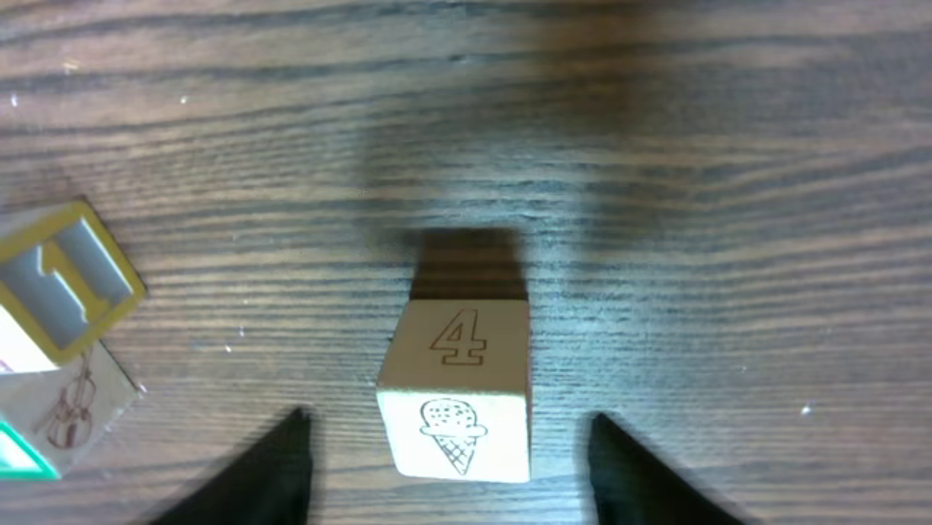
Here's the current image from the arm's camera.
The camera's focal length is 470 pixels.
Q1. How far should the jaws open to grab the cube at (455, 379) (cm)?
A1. 3.0

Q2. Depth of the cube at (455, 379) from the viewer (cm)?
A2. 9.3

